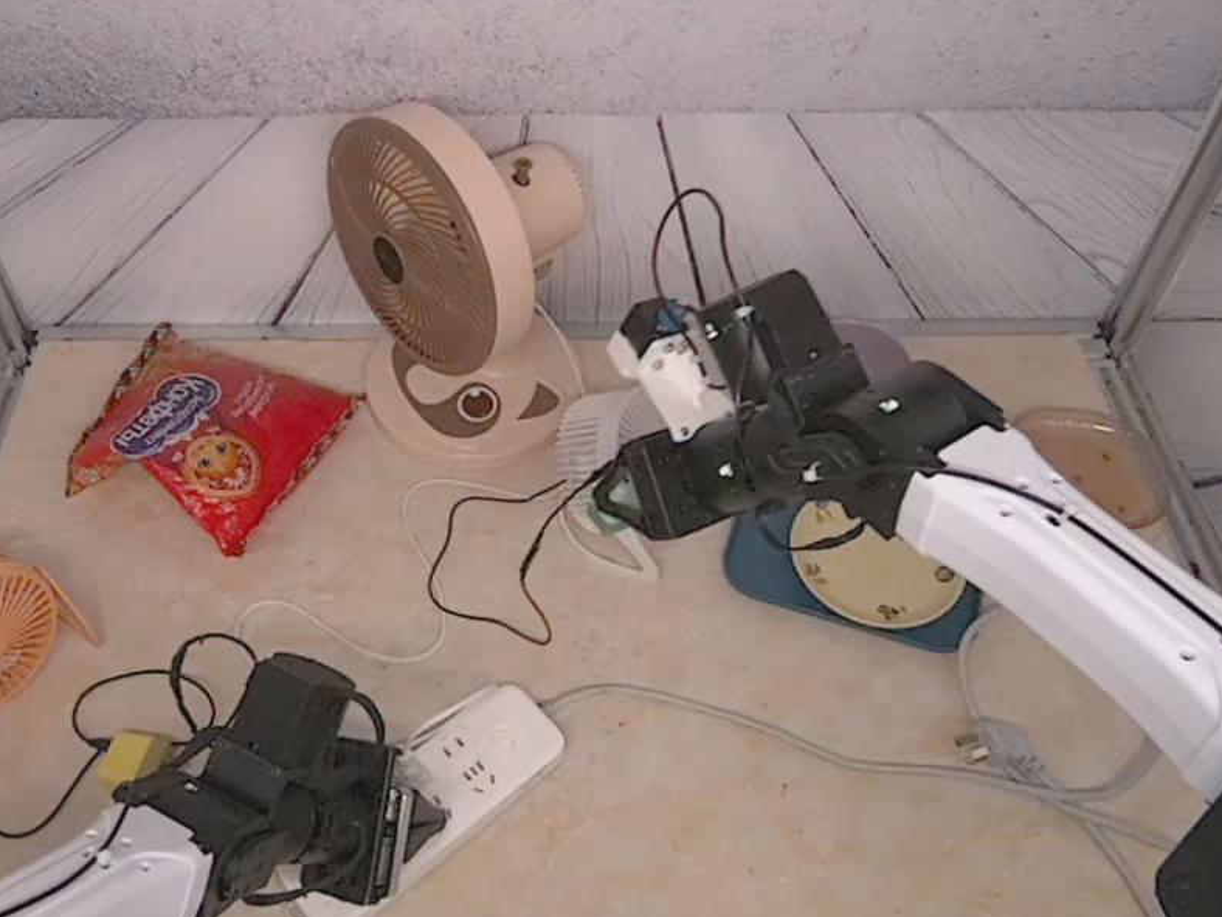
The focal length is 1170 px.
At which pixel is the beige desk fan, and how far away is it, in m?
(447, 238), 0.926 m
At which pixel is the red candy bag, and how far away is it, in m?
(230, 438), 1.063 m
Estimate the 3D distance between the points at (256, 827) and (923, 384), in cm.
43.3
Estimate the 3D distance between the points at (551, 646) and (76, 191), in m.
0.637
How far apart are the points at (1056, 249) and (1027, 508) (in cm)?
77.3
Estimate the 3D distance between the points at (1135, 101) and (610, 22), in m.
0.492
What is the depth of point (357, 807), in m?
0.763
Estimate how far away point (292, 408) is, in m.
1.107
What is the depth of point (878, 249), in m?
1.202
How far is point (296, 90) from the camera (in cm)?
106.1
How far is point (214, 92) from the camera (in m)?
1.061
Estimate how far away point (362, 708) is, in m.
0.726
